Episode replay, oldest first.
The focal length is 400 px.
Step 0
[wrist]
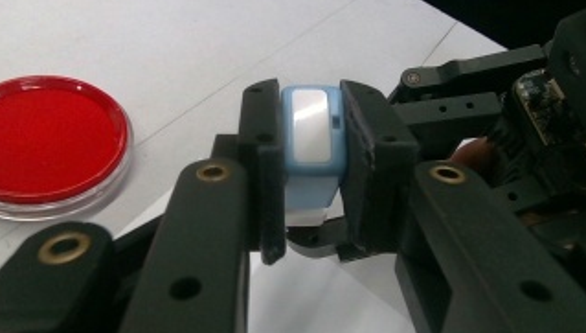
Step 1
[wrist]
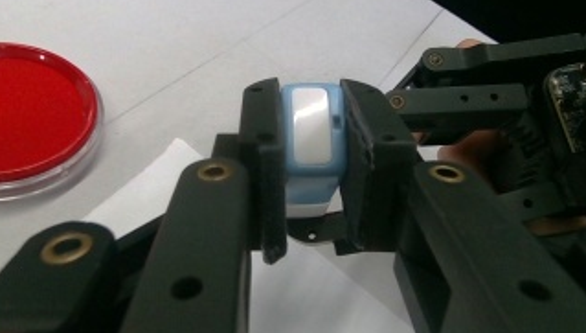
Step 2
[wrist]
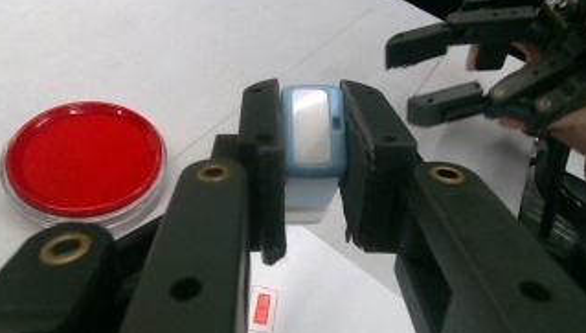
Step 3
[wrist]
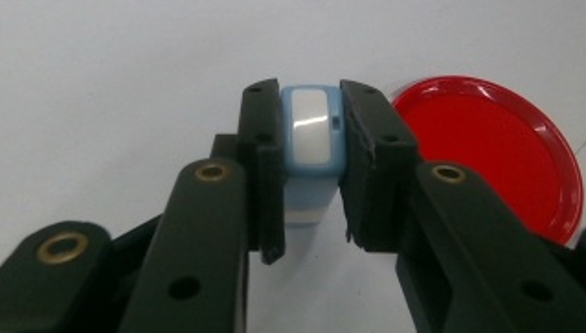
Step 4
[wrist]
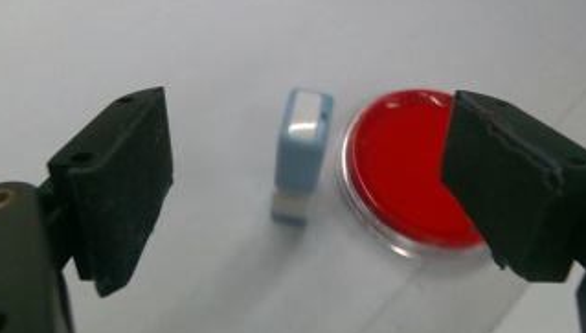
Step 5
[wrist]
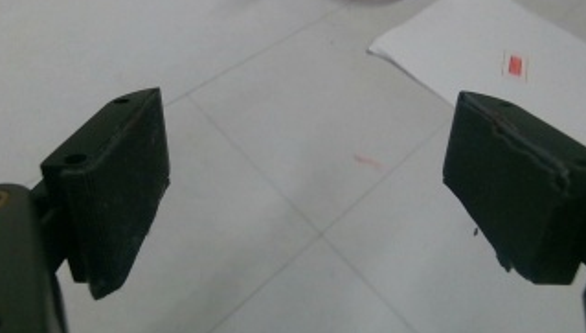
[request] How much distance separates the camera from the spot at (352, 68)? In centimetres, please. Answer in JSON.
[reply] {"value_cm": 20.6}
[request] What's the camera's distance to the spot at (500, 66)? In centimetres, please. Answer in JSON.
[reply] {"value_cm": 21.9}
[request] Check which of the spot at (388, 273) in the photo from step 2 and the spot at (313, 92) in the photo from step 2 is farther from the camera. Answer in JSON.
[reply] {"value": "spot at (388, 273) in the photo from step 2"}
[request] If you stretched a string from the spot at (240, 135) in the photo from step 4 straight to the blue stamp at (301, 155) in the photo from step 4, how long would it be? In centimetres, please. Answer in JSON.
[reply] {"value_cm": 5.3}
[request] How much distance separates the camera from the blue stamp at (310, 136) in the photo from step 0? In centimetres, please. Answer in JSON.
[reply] {"value_cm": 10.3}
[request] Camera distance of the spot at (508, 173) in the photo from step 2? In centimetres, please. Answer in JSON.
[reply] {"value_cm": 31.6}
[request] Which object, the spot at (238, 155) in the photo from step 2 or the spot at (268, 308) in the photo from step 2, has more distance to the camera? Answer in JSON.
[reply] {"value": "spot at (268, 308) in the photo from step 2"}
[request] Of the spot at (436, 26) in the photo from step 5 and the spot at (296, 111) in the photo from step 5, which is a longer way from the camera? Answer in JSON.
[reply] {"value": "spot at (436, 26) in the photo from step 5"}
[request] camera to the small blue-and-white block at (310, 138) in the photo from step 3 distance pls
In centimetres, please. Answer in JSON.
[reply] {"value_cm": 10.3}
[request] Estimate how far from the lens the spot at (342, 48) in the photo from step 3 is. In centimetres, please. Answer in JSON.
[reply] {"value_cm": 17.8}
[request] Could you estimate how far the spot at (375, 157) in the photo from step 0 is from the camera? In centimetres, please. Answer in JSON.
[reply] {"value_cm": 8.4}
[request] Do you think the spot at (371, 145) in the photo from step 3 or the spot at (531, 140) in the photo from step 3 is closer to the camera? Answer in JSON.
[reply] {"value": "spot at (371, 145) in the photo from step 3"}
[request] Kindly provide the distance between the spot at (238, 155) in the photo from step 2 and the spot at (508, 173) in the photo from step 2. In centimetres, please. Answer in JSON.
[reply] {"value_cm": 28.7}
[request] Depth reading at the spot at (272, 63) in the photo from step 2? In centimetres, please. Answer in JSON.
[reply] {"value_cm": 32.3}
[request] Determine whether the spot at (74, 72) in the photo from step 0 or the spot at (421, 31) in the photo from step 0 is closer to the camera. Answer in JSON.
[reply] {"value": "spot at (74, 72) in the photo from step 0"}
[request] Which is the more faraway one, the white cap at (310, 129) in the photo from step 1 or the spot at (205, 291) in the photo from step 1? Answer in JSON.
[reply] {"value": "white cap at (310, 129) in the photo from step 1"}
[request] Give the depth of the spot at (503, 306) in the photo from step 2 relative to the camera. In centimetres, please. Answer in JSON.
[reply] {"value_cm": 5.2}
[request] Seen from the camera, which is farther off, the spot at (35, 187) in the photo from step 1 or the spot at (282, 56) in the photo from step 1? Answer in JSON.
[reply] {"value": "spot at (282, 56) in the photo from step 1"}
